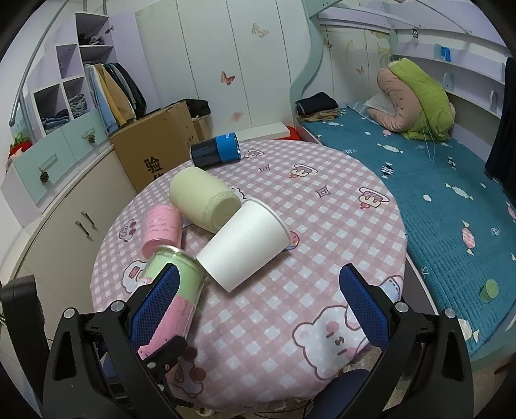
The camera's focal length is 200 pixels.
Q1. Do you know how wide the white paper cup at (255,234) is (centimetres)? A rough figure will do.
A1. Somewhere near 6cm.

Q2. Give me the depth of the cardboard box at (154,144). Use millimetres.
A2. Close to 955mm.

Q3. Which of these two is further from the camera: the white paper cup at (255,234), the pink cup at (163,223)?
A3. The pink cup lies farther out.

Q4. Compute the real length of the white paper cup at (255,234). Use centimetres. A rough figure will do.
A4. Probably 9cm.

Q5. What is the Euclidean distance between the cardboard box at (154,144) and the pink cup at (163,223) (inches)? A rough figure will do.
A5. The distance is about 36in.

